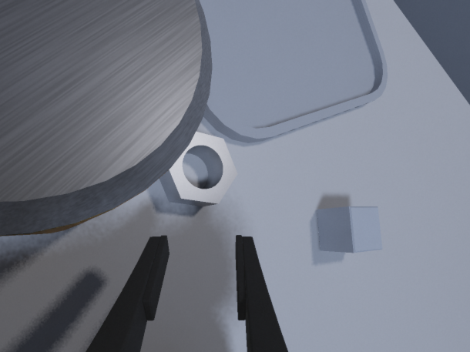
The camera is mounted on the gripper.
1. how far is the block off the gripper centerline, left or right? Report lengths in cm. Format: JSON Count right as positive.
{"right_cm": 9}
2. how far is the surface at x=134, y=239 off the gripper centerline, left or right? Report lengths in cm. Format: JSON Use signs: + is right.
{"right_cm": -4}
3. how far is the surface at x=441, y=72 off the gripper centerline, left or right? Report lengths in cm. Format: JSON Use signs: + is right.
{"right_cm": 28}
